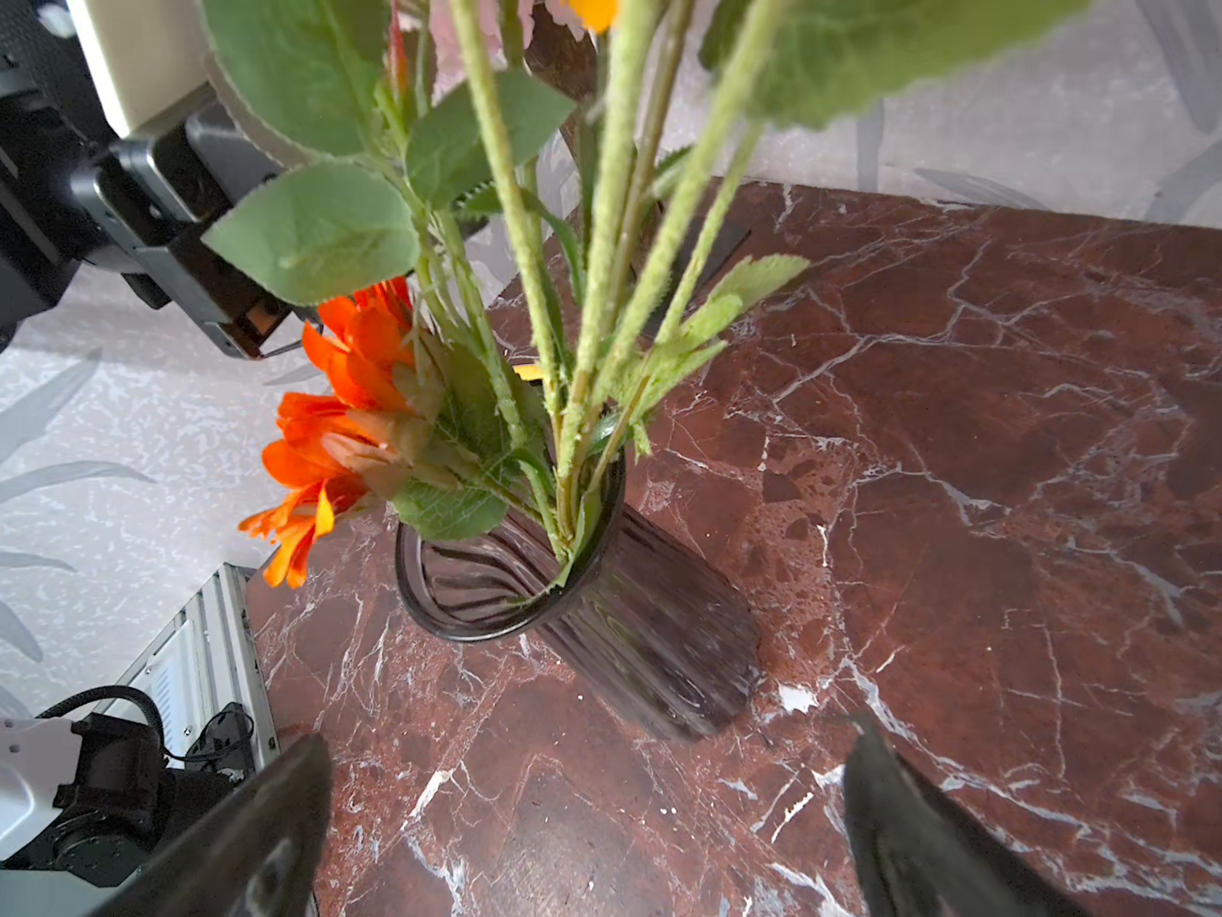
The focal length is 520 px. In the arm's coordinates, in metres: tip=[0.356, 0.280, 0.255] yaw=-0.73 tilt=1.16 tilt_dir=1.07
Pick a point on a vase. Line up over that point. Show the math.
Vase: pixel (648, 622)
Spot straight below the gripper: (802, 832)
Gap right in the picture ≈ -0.028 m
Gap up in the picture ≈ 0.065 m
Picture right, in the arm's axes = (cos(yaw), sin(yaw)) = (cos(-0.73), sin(-0.73)) = (0.745, -0.667)
Picture up, in the arm's axes = (-sin(yaw), cos(yaw)) = (0.667, 0.745)
Move = gap right · picture right + gap up · picture up = -0.028 · (0.745, -0.667) + 0.065 · (0.667, 0.745) = (0.022, 0.067) m
Goal = tip + move = (0.356, 0.280) + (0.022, 0.067) = (0.378, 0.347) m
Distance to move = √(0.022² + 0.067²) = 0.071 m
Lined up before the move (within 0.02 m)? 0.071 ≥ 0.02, so no
